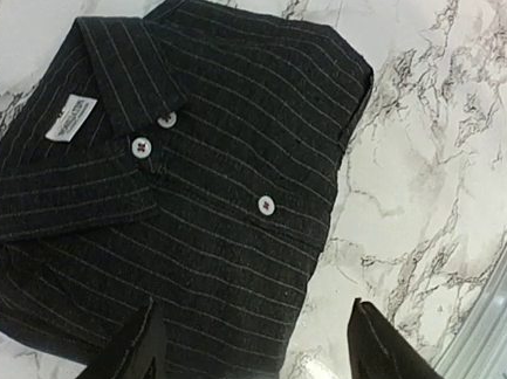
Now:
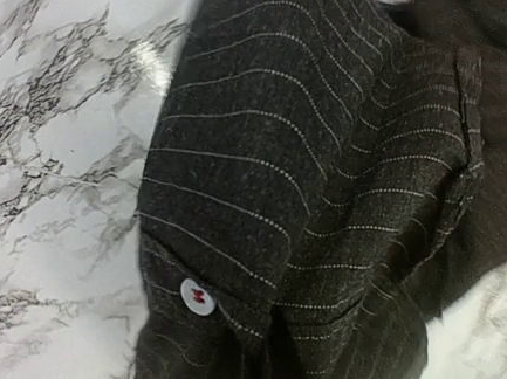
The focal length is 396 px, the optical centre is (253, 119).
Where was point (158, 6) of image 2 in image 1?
[39, 60]
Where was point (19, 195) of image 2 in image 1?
out of view
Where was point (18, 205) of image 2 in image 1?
out of view
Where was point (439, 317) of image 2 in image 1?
hidden
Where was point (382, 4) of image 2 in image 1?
hidden
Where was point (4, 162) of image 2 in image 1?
out of view
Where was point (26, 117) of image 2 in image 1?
out of view
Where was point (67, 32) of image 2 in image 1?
out of view
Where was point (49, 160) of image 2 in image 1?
out of view
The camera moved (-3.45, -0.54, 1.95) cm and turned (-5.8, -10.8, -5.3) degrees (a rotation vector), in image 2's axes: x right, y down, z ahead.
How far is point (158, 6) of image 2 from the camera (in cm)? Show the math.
Same point in image 1: (39, 60)
Lens distortion: too large to triangulate
Depth ~ 24.9 cm
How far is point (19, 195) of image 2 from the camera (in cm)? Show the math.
Same point in image 1: out of view, so can't triangulate
Depth ~ 21.9 cm
